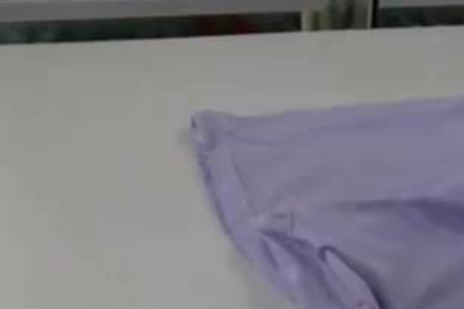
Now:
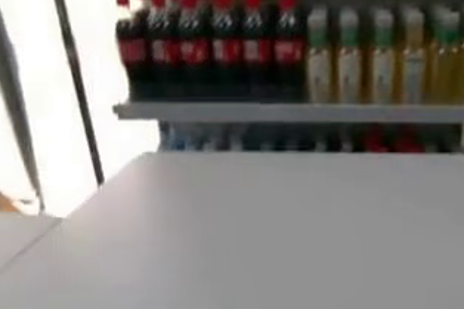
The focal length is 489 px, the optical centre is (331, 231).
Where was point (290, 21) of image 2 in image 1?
out of view
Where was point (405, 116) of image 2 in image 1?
[240, 6]
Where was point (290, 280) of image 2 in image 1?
[128, 175]
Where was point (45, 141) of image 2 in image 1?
out of view
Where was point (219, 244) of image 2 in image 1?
[32, 148]
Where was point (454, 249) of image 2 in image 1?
[304, 124]
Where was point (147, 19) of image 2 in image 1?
out of view
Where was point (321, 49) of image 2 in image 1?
out of view
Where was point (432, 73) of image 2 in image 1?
out of view
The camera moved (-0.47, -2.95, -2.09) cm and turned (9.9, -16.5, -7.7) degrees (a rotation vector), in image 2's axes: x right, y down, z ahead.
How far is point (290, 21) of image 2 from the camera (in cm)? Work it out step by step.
In image 1: out of view, so can't triangulate
Depth ~ 109.1 cm
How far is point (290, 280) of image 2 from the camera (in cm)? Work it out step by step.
In image 1: (128, 175)
Lens distortion: small
With the camera's turn undone = (128, 175) rotated by (-9.9, 16.5, 7.7) degrees = (283, 245)
Parallax in y = 245 - 280 = -35 px
Pixels from centre = 245 - 231 = 14 px
Depth = (focal length * move down - pixels from centre * move ahead) / parallax = (489 * (-2.95) - 14 * (-2.09)) / (-35) = (-1442.55 - (-29.26)) / (-35) = -1413.29 / (-35) = 40.4 cm
